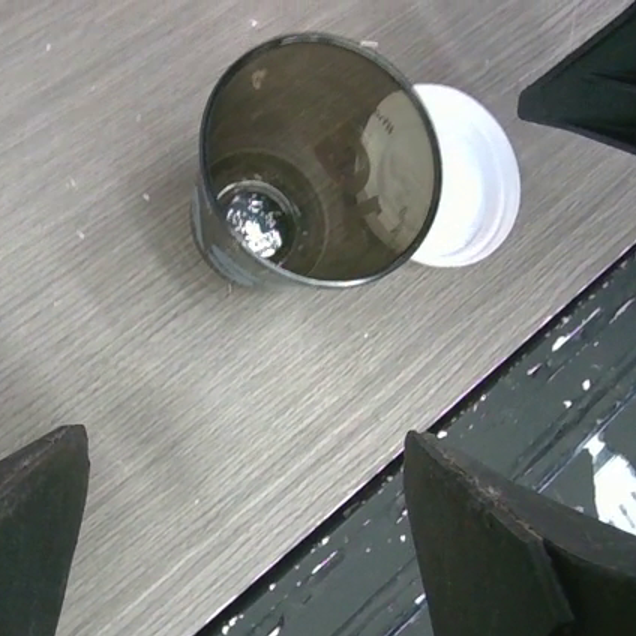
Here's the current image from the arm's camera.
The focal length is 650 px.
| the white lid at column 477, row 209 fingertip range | 9.5 inches. |
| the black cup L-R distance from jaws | Right 1.2 inches. |
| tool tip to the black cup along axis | 6.6 inches. |
